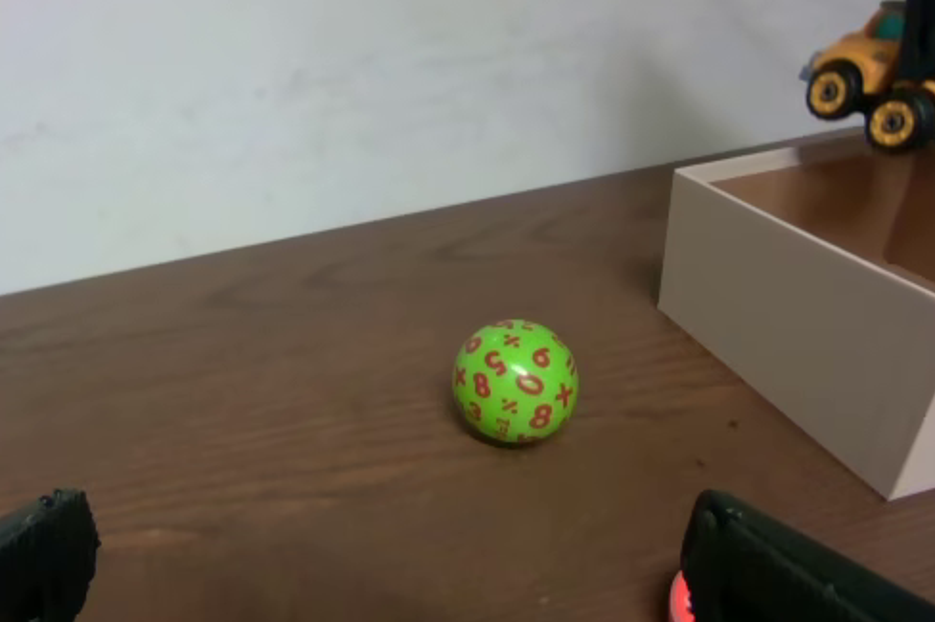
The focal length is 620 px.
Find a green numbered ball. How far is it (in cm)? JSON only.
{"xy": [516, 370], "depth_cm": 30.9}
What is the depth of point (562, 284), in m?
0.48
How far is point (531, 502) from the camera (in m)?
0.31
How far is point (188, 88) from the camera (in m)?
0.53
